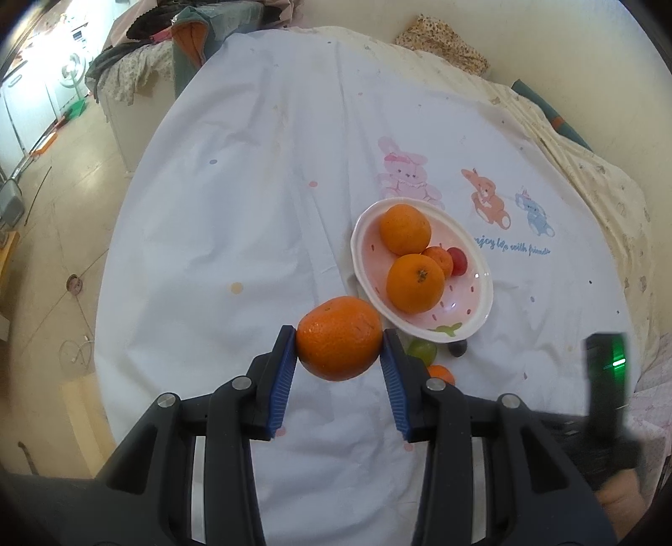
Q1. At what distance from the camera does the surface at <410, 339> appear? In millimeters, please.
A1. 258 mm.

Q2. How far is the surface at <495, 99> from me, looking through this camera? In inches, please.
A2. 31.5 in.

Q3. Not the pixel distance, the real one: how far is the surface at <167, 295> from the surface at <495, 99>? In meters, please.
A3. 1.302 m.

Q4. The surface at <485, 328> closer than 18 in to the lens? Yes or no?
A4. Yes.

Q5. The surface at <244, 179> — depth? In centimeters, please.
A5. 28.0 cm.

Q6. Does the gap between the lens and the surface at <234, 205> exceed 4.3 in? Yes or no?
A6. Yes.

